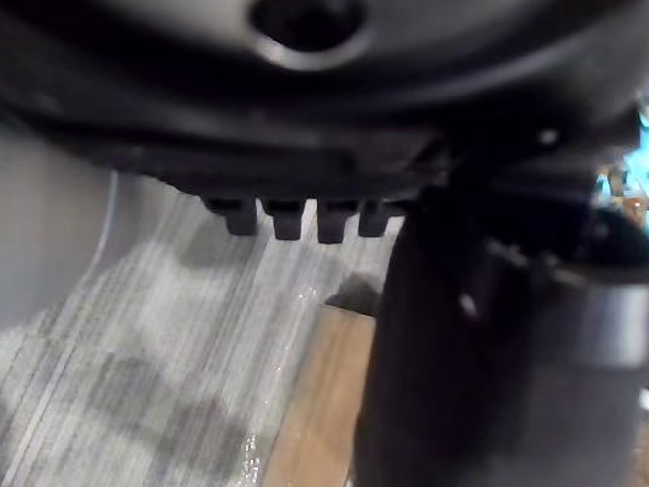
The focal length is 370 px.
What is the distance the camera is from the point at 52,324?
1.757 feet

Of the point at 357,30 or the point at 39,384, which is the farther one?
the point at 39,384

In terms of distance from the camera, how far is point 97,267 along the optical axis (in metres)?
0.113

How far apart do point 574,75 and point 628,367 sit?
0.118ft

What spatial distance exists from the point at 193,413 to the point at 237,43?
736mm

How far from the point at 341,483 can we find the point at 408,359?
0.640 meters

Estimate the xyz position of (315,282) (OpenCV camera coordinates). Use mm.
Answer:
(-21, 87, 797)

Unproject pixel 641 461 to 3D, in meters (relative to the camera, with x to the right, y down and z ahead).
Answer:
(0.294, 0.203, 0.339)

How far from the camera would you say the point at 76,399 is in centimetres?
55.6

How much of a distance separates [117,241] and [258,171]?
0.076 m

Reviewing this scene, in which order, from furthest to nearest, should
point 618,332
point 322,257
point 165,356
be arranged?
point 322,257
point 165,356
point 618,332

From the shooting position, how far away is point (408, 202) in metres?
0.083

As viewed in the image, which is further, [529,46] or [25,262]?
[25,262]

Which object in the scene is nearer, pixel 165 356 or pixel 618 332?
pixel 618 332

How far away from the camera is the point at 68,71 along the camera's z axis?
1.87 inches

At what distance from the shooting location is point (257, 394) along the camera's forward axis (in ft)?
2.398

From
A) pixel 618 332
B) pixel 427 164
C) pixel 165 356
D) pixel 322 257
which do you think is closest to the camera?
pixel 618 332

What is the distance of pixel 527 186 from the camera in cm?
5.1

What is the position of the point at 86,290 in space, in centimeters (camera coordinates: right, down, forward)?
(-36.8, 7.4, 55.9)

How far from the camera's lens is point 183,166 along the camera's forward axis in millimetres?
65

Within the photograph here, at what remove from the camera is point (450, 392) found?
1.86 inches

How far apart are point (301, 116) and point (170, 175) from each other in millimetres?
31

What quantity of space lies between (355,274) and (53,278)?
2.563ft
